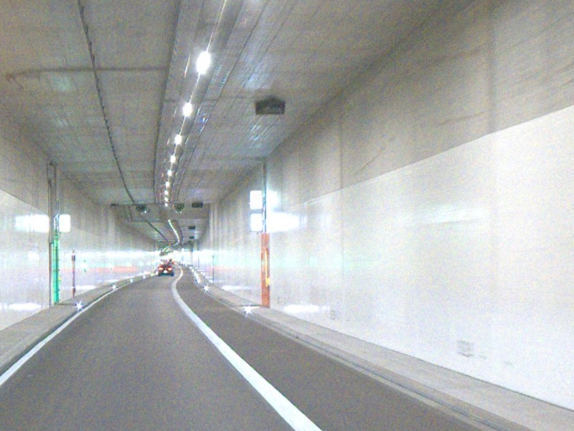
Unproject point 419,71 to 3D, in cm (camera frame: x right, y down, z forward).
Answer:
(207, -216, 1755)

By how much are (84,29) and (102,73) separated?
12.2 ft

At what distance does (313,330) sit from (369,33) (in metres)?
10.7

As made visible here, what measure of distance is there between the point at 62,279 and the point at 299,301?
14.6 meters

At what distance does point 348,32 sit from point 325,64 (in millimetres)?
2609

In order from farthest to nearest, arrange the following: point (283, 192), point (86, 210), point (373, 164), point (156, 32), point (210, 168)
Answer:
point (86, 210), point (210, 168), point (283, 192), point (373, 164), point (156, 32)

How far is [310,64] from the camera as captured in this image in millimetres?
19741

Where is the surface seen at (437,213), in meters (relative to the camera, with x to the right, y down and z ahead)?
(2.23, -0.02, 16.56)

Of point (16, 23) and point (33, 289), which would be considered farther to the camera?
point (33, 289)

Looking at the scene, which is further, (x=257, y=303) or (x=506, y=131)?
(x=257, y=303)

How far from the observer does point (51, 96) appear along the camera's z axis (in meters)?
22.6

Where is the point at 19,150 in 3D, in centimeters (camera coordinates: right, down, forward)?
(-688, -161, 2746)

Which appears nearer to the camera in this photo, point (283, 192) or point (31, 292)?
point (31, 292)

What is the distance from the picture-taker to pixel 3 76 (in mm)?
19851

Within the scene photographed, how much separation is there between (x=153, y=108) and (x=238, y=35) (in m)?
8.65

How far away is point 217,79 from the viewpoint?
2019cm

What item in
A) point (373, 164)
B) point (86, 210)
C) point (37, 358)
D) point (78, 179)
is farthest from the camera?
point (86, 210)

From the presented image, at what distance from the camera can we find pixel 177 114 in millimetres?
25918

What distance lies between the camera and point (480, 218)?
47.5 ft

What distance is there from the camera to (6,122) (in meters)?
24.8

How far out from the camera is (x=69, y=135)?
29.3 meters

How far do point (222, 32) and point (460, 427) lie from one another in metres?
7.94

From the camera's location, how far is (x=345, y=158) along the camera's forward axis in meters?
23.5
